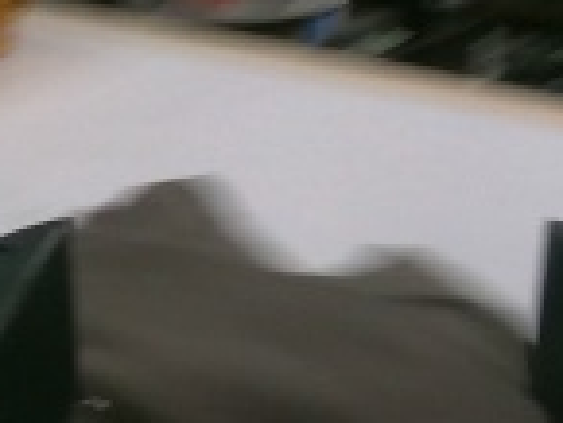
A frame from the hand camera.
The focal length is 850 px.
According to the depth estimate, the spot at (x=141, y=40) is 52.7 cm from the camera.
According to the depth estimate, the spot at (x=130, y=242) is 28.6 cm from the camera.
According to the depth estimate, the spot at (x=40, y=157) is 36.6 cm from the camera.
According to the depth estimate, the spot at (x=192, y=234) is 29.2 cm from the camera.
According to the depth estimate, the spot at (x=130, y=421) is 20.4 cm from the camera.
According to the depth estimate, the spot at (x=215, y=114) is 41.3 cm from the camera.
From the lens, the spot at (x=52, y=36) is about 53.2 cm away.
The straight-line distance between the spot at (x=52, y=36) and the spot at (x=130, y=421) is 38.2 cm.
